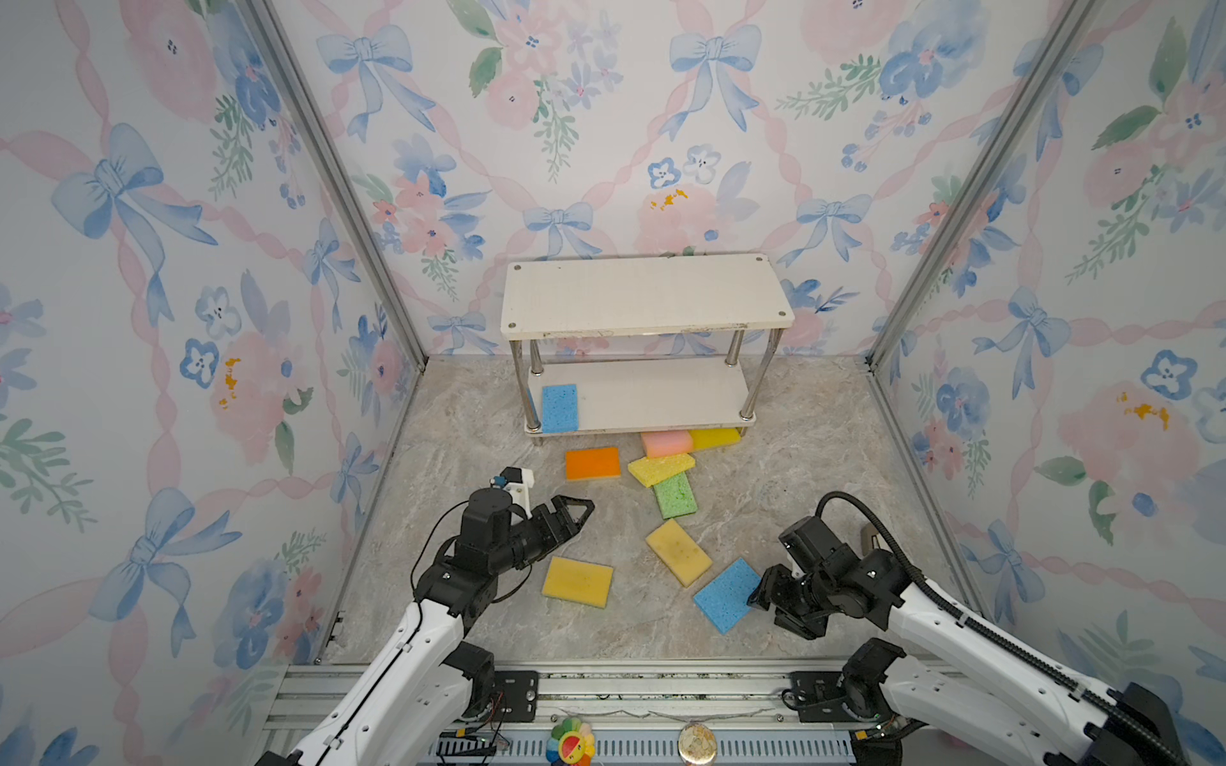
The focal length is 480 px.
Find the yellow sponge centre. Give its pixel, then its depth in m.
(677, 551), 0.893 m
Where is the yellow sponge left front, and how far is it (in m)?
(589, 583), 0.856 m
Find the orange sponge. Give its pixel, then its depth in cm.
(585, 463), 102.9 cm
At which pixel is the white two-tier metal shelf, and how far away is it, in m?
(555, 295), 0.851 m
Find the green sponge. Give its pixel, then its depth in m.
(675, 496), 0.967 m
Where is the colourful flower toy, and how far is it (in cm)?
(572, 742), 70.4 cm
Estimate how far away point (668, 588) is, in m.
0.87
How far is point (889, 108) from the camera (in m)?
0.82
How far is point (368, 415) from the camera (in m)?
1.04
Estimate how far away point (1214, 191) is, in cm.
55.0
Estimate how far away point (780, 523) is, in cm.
95.0
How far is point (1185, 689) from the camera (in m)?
0.58
